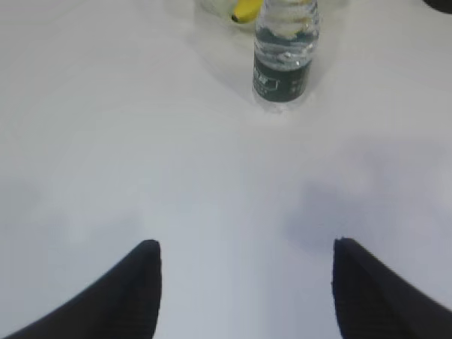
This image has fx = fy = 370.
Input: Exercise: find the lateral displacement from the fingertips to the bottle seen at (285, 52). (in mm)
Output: 36 mm to the right
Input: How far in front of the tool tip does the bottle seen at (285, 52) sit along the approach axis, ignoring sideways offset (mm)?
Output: around 242 mm
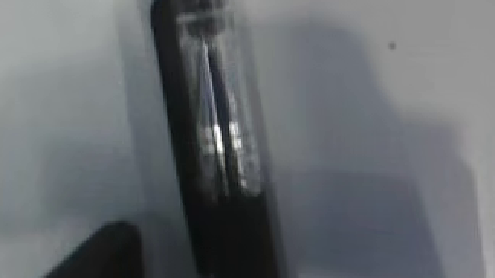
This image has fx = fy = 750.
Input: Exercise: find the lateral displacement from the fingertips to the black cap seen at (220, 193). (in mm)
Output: 16 mm to the left
